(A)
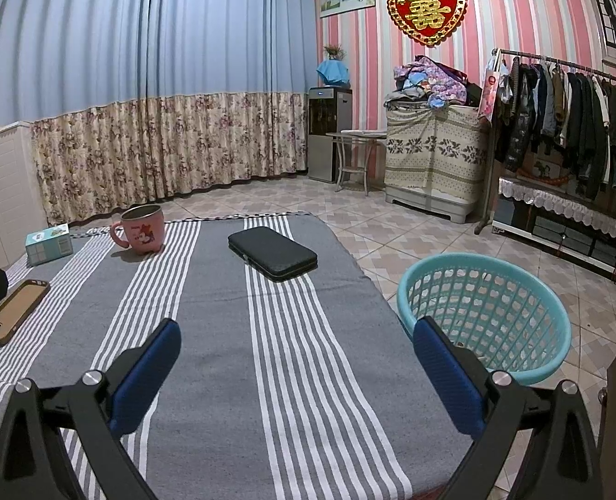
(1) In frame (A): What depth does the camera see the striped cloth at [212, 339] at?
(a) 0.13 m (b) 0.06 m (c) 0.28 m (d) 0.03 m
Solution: c
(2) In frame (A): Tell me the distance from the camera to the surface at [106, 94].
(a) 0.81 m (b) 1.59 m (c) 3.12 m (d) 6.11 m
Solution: b
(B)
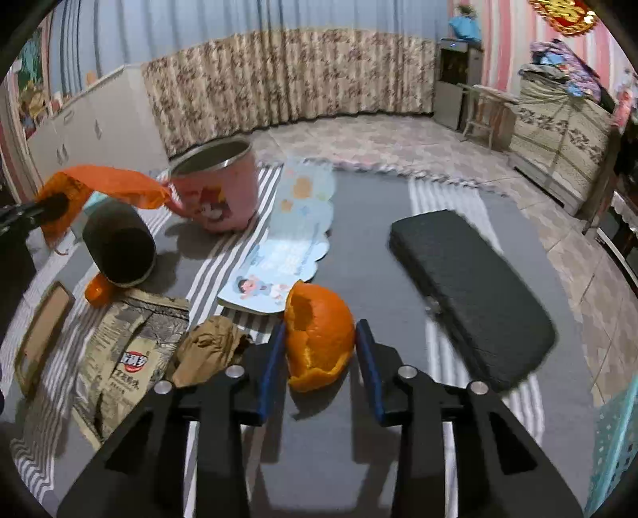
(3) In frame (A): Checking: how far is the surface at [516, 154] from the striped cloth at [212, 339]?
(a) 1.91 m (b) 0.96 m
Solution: a
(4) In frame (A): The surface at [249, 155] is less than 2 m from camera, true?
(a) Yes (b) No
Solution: b
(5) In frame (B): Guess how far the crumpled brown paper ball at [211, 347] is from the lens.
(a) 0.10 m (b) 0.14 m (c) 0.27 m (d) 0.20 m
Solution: a
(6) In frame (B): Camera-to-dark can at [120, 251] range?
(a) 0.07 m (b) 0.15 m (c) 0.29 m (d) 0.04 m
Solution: b
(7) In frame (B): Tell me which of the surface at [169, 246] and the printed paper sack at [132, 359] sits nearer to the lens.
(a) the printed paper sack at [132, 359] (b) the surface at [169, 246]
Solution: a
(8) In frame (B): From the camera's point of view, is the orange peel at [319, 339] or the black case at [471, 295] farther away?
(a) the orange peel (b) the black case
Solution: b
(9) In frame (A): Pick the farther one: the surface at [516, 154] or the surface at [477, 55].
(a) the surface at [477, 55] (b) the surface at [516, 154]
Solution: a
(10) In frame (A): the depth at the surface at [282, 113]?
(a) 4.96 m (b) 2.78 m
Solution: b
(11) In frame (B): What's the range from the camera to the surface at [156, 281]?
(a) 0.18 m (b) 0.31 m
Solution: a
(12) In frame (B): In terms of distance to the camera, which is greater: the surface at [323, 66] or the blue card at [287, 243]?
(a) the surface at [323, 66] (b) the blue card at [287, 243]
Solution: a
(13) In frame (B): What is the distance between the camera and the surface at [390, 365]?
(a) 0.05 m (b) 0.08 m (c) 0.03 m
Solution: b
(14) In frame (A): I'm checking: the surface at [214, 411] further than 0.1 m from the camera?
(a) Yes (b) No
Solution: a
